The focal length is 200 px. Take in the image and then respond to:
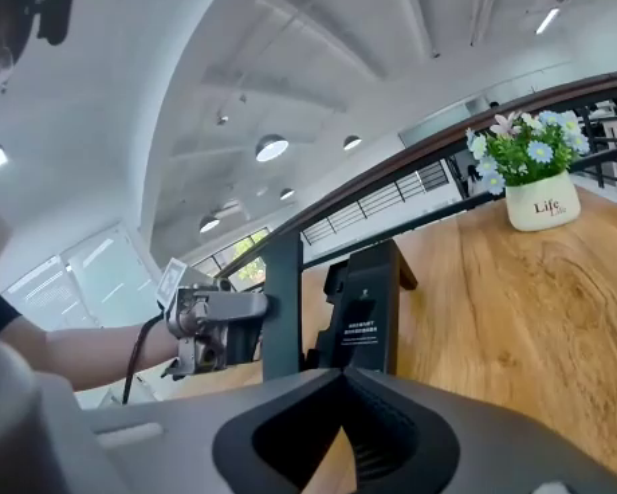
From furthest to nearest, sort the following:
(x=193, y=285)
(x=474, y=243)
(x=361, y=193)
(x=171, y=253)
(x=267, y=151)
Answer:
(x=171, y=253) → (x=267, y=151) → (x=361, y=193) → (x=474, y=243) → (x=193, y=285)

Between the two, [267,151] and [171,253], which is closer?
[267,151]

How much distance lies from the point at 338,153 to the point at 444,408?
600.6cm

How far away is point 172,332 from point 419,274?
1.271ft

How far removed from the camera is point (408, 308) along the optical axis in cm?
25.6

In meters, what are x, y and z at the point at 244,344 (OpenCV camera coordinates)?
(-0.087, 0.124, 0.246)

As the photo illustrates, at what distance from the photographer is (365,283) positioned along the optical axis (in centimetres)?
23.6

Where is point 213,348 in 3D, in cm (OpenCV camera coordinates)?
(-12.6, 12.7, 23.7)

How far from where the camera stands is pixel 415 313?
0.238m

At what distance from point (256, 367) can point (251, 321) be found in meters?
0.158

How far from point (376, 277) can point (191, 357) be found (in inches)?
9.82

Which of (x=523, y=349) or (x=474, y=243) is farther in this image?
(x=474, y=243)

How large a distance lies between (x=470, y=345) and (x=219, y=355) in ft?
0.966

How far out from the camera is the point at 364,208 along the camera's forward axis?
224.19 inches

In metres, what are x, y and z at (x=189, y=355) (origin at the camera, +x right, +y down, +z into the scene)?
(-0.153, 0.129, 0.220)

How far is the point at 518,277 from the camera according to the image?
0.545 ft

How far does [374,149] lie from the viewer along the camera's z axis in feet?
16.763

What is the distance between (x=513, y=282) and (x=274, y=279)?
0.293 metres

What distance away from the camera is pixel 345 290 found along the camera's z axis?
0.253m

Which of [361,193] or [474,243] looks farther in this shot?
[361,193]

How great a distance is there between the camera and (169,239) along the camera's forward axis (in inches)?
172.64

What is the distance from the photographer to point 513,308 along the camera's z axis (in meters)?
0.141

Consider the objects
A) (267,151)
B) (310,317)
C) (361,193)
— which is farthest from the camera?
(267,151)
